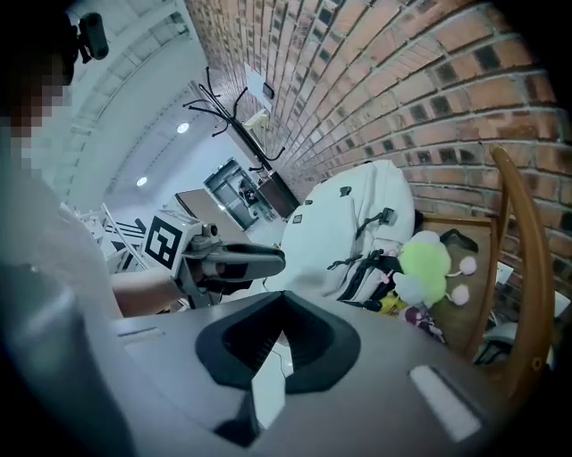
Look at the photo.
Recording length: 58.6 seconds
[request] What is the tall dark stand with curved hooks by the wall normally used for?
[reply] It is normally used for hanging up coats, hats and bags.
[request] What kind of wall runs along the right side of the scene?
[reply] It is a brick wall, with mostly reddish-brown bricks and some darker ones.
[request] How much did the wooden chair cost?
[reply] The photo can't show what the chair cost, so I can't tell.
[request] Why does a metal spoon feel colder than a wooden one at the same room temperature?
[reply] Metal conducts heat away from your hand faster than wood does.
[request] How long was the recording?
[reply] 58.6 seconds
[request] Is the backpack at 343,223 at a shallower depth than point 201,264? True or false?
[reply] false
